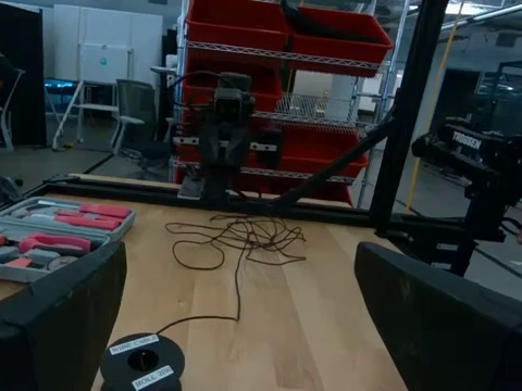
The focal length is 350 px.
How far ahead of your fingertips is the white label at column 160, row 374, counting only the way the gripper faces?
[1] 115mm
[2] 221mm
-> 1
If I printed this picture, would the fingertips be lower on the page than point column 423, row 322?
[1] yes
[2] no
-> 2
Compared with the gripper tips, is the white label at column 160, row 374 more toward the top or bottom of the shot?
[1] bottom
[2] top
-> 1
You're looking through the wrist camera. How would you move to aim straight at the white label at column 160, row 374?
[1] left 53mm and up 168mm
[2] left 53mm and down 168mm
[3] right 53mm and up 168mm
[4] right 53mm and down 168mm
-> 2
